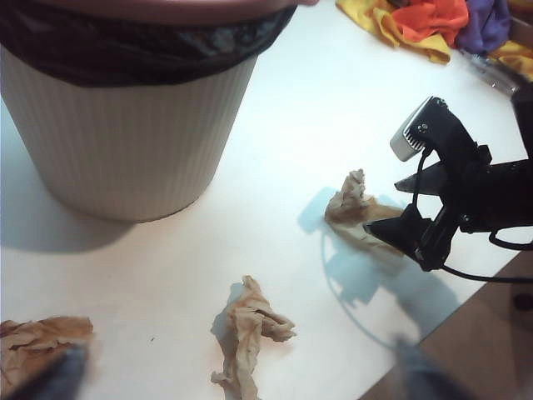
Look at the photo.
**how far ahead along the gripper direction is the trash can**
Approximately 0.166 m.

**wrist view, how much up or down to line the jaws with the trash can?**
Up 0.026 m.

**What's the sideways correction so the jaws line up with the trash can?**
Left 0.083 m.

